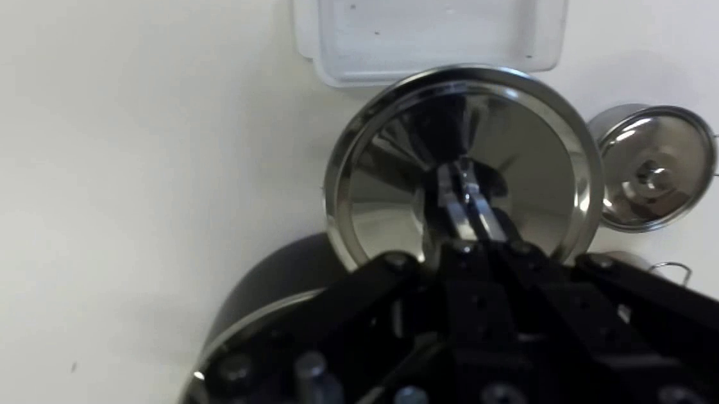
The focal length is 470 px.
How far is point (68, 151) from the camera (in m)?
0.36
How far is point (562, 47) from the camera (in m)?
0.35
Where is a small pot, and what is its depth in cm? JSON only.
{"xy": [655, 138], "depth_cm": 33.3}
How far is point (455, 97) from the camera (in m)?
0.17
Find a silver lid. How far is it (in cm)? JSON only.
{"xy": [478, 113], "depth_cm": 17.1}
